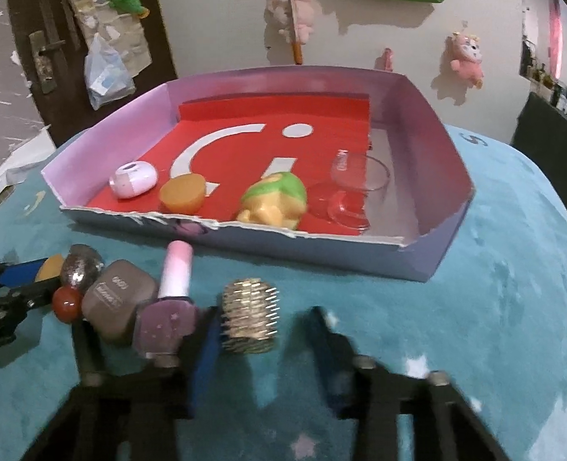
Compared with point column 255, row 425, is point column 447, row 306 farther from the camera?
yes

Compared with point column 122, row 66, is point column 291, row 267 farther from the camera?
no

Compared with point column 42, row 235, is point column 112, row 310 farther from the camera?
no

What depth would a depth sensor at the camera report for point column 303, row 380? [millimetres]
Maybe 104 millimeters.

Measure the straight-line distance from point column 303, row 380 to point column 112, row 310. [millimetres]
The distance is about 109 millimeters.

